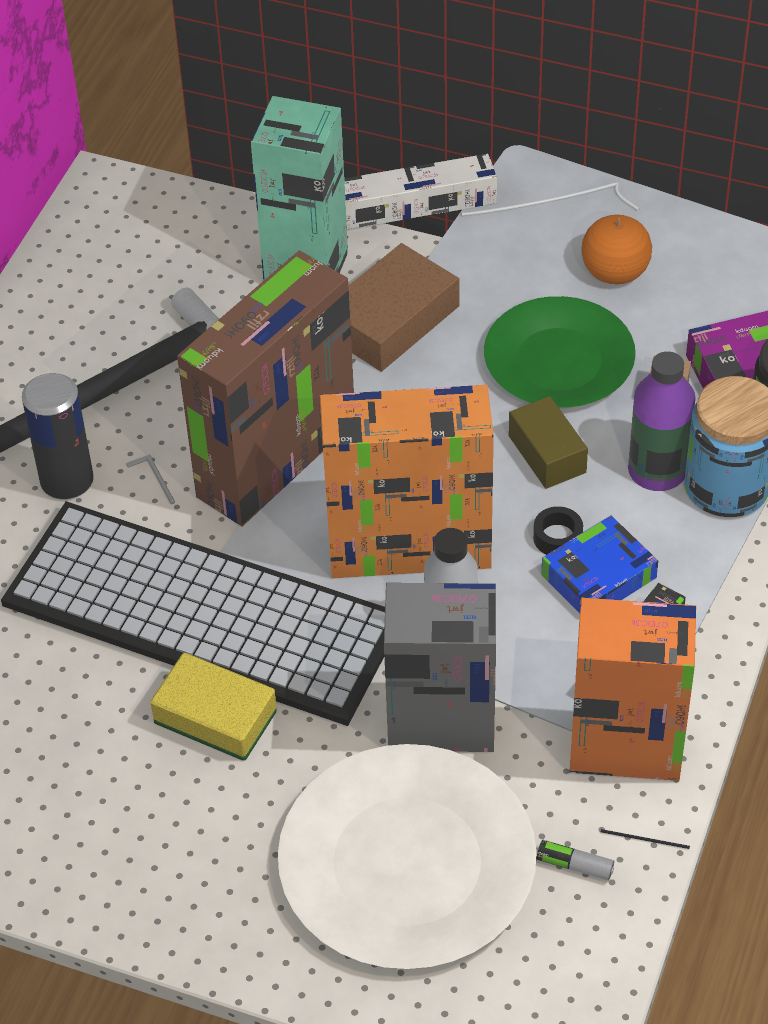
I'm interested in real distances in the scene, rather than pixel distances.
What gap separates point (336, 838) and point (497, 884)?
149 millimetres

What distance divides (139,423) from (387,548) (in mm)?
323

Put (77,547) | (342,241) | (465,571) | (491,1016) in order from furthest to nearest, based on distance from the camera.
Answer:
1. (342,241)
2. (77,547)
3. (465,571)
4. (491,1016)

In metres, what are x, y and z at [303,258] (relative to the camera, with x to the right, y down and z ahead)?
(-0.076, -0.239, 2.247)

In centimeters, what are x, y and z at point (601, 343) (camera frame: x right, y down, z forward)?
(22.3, -17.3, 244.1)

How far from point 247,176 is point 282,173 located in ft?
2.195

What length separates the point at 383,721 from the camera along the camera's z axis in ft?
7.107

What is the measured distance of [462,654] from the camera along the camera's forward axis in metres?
2.023

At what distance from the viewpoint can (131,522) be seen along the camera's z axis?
2.320m

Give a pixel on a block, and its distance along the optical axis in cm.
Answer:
(548, 442), 231.6 cm

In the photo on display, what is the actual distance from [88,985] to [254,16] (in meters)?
1.146

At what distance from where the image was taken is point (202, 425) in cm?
222.8

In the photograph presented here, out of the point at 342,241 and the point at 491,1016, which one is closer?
the point at 491,1016

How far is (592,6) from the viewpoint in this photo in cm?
263.3

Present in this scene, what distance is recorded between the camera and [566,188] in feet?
8.515

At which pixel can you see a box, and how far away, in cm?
[632,688], 201.2 cm

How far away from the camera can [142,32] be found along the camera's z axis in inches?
147.57

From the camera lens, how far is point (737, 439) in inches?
87.02

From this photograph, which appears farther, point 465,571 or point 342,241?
point 342,241
